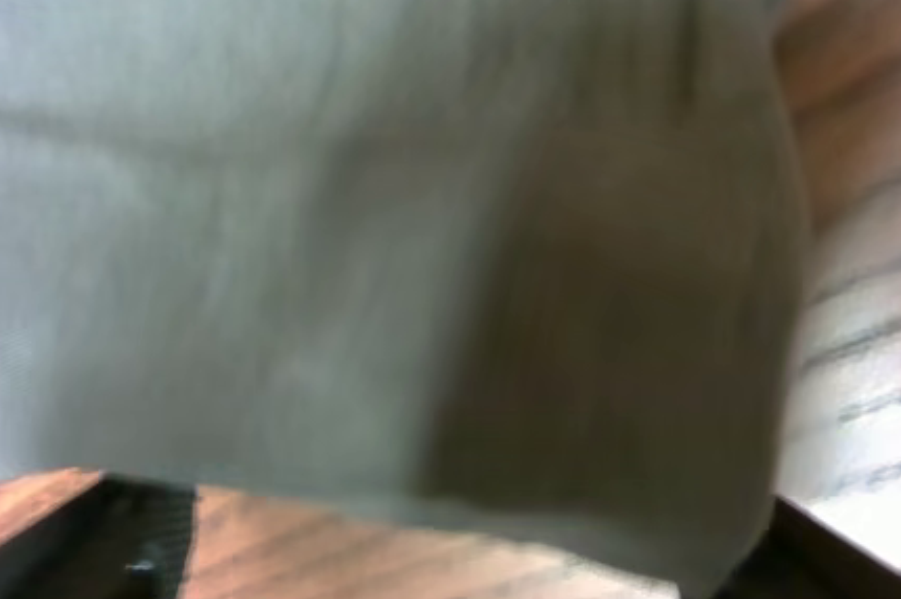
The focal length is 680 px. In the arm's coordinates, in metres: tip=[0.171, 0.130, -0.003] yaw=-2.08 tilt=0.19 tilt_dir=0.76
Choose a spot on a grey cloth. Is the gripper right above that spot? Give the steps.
Grey cloth: pixel (281, 197)
Where the gripper would land: (435, 448)
Offset right in the picture ≈ -0.023 m
Offset up in the picture ≈ 0.037 m
Picture right, in the arm's axes = (cos(yaw), sin(yaw)) = (cos(-2.08), sin(-2.08)) = (-0.487, -0.873)
Picture up, in the arm's axes = (-sin(yaw), cos(yaw)) = (0.873, -0.487)
Move = offset right × picture right + offset up × picture up = -0.023 × (-0.487, -0.873) + 0.037 × (0.873, -0.487) = (0.044, 0.002) m
Goal = tip + move = (0.171, 0.130) + (0.044, 0.002) = (0.215, 0.132) m
Distance to move = √(0.044² + 0.002²) = 0.044 m
Lined up (within 0.02 m)? 0.044 ≥ 0.02, so no
